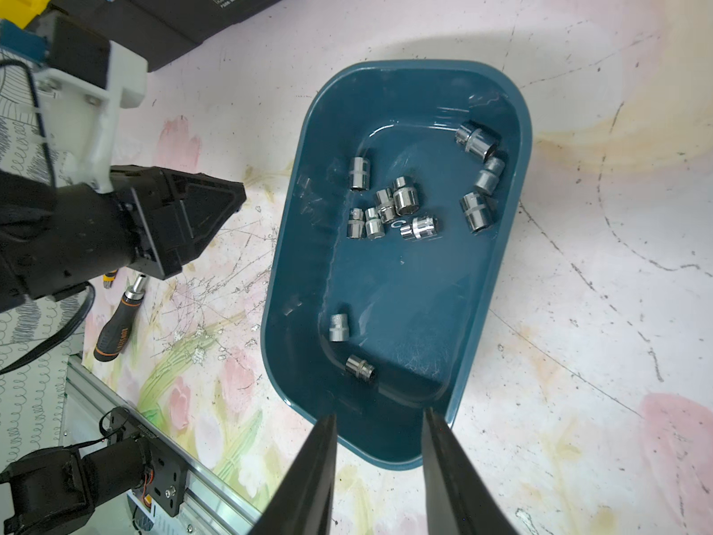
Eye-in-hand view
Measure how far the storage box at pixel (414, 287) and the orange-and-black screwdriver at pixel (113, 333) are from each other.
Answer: 484 millimetres
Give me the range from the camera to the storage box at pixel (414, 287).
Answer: 255 millimetres
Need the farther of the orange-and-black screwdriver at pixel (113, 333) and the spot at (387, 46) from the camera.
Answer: the orange-and-black screwdriver at pixel (113, 333)
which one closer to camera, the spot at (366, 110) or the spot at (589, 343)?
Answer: the spot at (589, 343)
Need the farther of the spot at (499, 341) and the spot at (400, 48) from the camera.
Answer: the spot at (400, 48)
